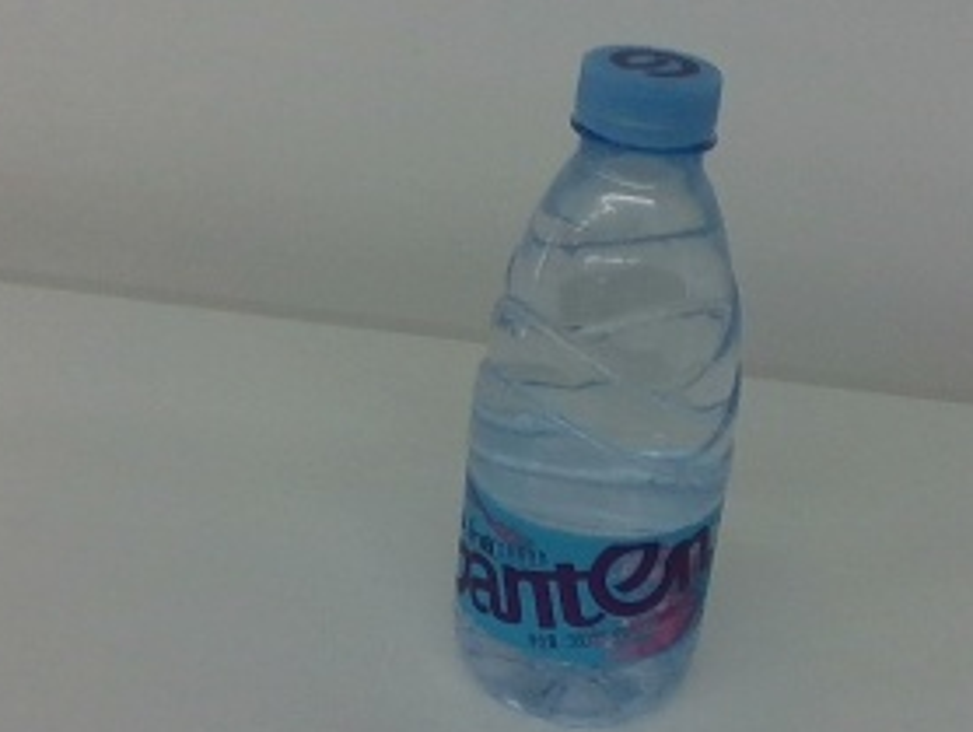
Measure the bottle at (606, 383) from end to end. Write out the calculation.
True size ≈ 16.0 cm
Opposite edges: (567, 723), (646, 49)
Size in pixels = √((646 − 567)² + (723 − 49)²) = 679 px
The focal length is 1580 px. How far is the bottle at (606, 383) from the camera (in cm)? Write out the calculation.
Depth = focal length × true size / size in pixels = 1580 × 16.0 / 679 = 37.2 cm
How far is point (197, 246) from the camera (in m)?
0.65
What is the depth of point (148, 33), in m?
0.60
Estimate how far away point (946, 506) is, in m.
0.54
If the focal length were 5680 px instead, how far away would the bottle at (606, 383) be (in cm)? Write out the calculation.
Depth = focal length × true size / size in pixels = 5680 × 16.0 / 679 = 133.8 cm
